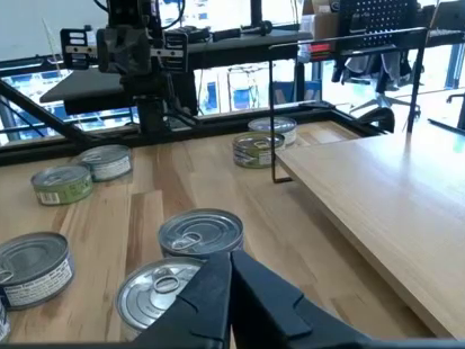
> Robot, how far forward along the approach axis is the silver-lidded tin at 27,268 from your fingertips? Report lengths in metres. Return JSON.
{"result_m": 0.201}
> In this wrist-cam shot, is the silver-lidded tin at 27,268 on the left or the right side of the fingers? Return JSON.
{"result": "left"}
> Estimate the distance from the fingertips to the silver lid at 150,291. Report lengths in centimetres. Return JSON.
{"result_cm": 19.8}
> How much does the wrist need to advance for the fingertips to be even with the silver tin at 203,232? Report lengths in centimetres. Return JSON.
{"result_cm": 23.4}
